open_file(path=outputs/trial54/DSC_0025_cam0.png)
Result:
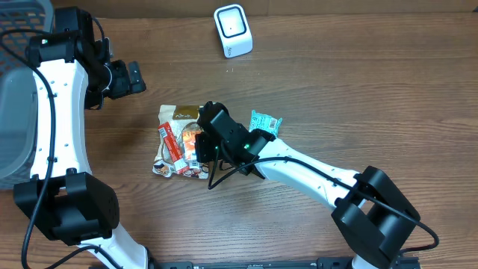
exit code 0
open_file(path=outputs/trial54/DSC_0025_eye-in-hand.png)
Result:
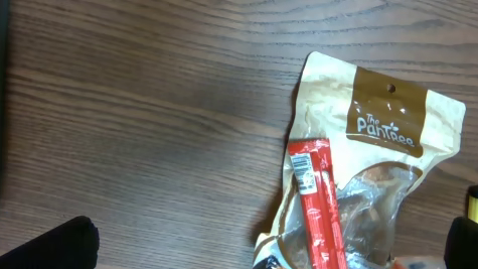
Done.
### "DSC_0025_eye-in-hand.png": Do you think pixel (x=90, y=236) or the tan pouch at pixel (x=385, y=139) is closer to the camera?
Pixel (x=90, y=236)

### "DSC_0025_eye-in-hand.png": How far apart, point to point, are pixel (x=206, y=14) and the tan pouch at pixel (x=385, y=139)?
17.5 cm

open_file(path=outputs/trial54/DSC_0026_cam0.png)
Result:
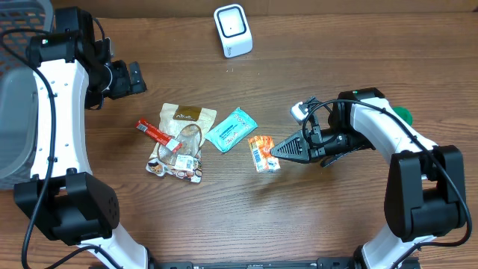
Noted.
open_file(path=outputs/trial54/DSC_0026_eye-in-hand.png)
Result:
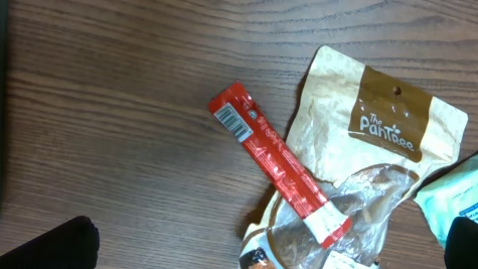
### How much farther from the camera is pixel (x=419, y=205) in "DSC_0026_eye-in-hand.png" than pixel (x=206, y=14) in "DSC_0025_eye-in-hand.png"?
5.0 cm

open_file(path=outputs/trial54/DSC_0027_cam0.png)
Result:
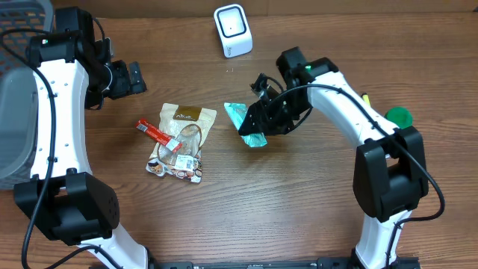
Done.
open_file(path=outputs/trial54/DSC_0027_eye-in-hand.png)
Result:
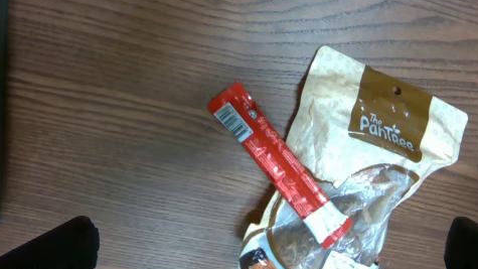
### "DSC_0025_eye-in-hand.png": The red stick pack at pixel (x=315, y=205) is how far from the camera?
26.3 cm

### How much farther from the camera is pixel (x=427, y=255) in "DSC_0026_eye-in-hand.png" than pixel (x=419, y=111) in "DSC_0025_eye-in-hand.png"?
5.4 cm

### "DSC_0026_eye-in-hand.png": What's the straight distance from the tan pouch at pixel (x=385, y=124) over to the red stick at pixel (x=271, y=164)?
9.9 cm

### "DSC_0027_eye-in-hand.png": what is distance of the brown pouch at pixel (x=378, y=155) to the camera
25.6 cm

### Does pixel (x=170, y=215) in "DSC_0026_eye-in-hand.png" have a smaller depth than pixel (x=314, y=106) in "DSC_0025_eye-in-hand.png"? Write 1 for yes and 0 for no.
0

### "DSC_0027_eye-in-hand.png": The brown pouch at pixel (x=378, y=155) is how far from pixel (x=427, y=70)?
9.0 cm

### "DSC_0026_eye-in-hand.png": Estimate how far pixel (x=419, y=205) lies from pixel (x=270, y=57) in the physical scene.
20.3 cm

